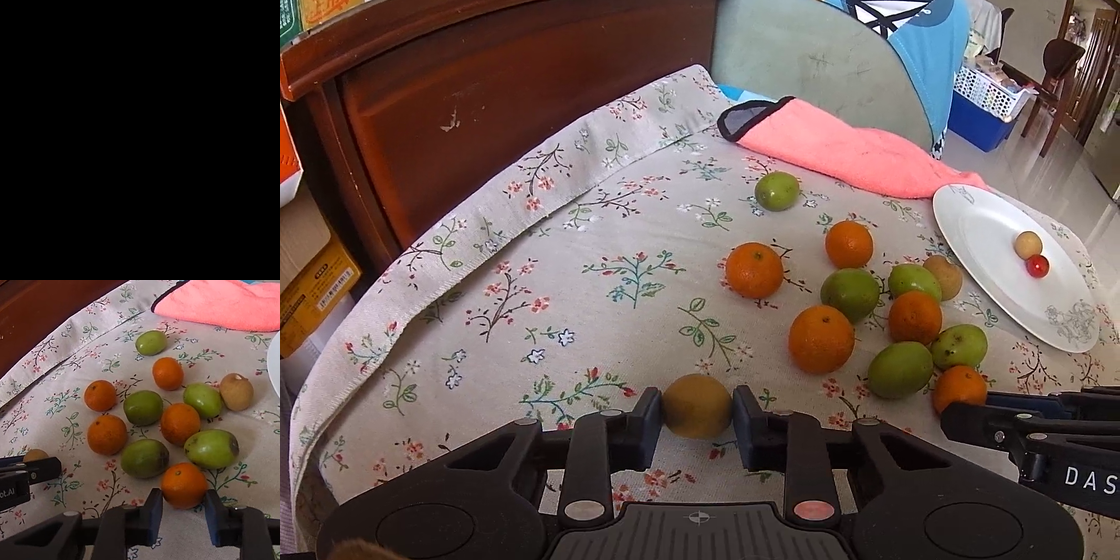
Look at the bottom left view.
Looking at the point at column 251, row 347 and the brown longan at column 236, row 391, the one further back is the point at column 251, row 347.
The estimated depth of the orange at column 184, row 484 from the camera is 14.3 cm.
Looking through the camera, the point at column 241, row 427 is about 19.7 cm away.
The z-distance from the camera to the pink towel at column 239, row 302 is 28.7 cm.
Comparing how far the point at column 43, row 315 and the point at column 99, row 406 are from the camera, the nearer is the point at column 99, row 406.
Between the point at column 1, row 380 and the point at column 266, row 502, the one more in the foreground is the point at column 266, row 502.
The camera sees the point at column 31, row 289 at a depth of 34.7 cm.
The estimated distance from the pink towel at column 239, row 302 to the brown longan at column 236, row 391 is 16.1 cm.
